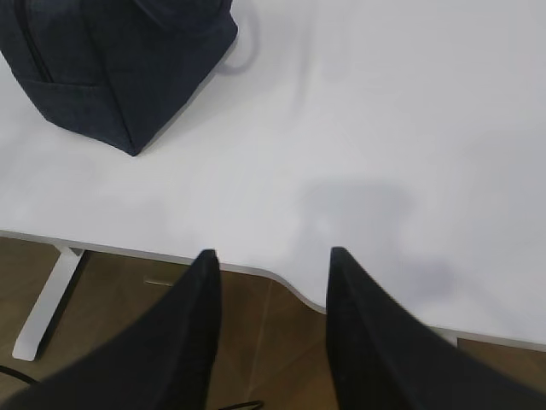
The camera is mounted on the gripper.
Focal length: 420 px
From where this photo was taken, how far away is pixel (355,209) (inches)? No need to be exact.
The camera is 15 inches from pixel (355,209).
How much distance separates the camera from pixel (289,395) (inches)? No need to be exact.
The depth is 43 inches.
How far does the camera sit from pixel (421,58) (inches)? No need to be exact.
That's 20 inches.
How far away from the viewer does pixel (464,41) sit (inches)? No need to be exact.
20 inches.
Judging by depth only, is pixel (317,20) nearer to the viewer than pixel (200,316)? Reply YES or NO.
NO
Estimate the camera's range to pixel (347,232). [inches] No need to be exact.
I'd say 15 inches.
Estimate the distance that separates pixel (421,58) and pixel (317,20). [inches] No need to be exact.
About 6 inches.
